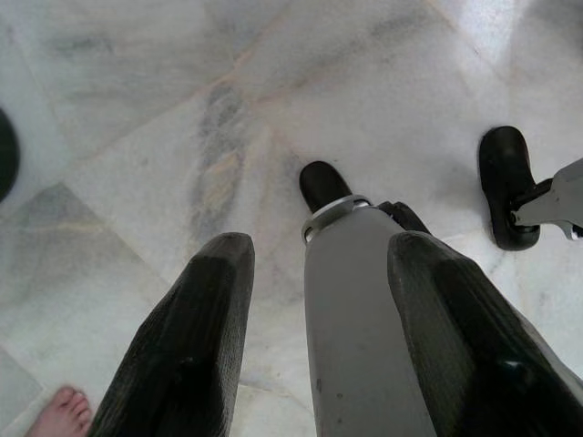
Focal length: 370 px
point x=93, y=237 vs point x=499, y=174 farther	Point x=93, y=237
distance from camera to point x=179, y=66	60.8 centimetres
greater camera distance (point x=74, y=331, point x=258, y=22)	Point x=74, y=331
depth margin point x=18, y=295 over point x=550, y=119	10.2 centimetres
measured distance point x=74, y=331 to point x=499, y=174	78.6 centimetres
